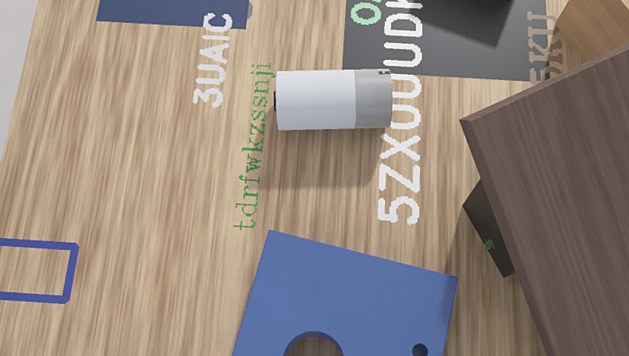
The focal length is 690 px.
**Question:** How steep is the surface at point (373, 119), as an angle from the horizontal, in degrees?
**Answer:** 69

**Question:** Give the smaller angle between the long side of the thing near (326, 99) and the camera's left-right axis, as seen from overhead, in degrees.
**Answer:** 1

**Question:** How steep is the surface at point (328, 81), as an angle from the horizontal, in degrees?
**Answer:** 11

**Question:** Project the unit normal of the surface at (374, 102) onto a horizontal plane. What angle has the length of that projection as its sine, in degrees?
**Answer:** 33

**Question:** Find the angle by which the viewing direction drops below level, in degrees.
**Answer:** 71

